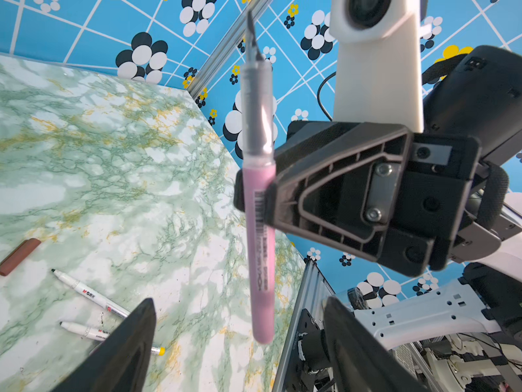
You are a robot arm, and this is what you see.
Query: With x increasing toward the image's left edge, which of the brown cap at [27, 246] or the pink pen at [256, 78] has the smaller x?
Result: The pink pen
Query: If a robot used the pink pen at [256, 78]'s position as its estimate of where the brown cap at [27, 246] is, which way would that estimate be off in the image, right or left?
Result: Right
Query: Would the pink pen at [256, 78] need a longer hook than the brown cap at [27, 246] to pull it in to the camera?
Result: No
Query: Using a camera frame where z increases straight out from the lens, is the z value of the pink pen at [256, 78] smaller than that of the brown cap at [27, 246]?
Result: Yes
